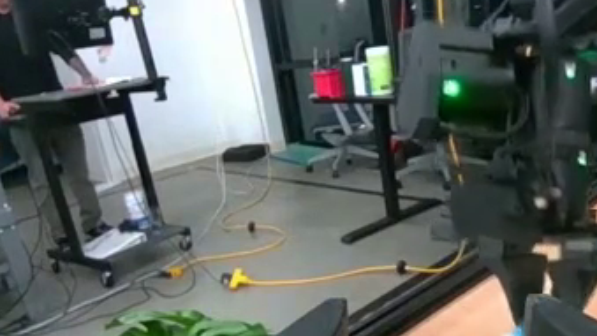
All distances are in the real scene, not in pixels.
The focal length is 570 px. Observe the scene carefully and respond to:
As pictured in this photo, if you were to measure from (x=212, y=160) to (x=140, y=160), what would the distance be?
1.980 m

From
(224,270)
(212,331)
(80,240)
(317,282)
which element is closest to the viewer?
(212,331)

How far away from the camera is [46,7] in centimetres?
297.6

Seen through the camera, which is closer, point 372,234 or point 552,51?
point 552,51

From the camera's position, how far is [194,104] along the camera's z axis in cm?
532.4

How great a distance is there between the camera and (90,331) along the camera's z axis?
104.90 inches

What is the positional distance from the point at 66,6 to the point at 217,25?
2.368 metres

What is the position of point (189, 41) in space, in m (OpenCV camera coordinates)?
(-0.917, -1.082, 5.254)

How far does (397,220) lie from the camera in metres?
3.402

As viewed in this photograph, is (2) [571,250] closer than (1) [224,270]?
Yes

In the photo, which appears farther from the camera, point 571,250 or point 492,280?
point 492,280

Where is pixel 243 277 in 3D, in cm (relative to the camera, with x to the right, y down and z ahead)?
(-27.0, 56.1, 293.9)

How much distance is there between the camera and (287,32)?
5.437 meters

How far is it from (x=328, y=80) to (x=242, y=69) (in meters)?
2.565

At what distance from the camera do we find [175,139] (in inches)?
208.46

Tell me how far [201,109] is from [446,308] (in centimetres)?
501.0

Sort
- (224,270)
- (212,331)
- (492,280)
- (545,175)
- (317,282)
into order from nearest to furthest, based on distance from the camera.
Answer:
(212,331) < (545,175) < (492,280) < (317,282) < (224,270)

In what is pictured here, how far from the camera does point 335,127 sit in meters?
5.056

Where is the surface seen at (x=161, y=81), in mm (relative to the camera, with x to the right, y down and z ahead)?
(-698, -439, 3161)

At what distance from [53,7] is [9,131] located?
28.64 inches

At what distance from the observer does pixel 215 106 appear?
17.731 feet

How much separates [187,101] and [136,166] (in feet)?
5.578

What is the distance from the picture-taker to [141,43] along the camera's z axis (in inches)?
126.57
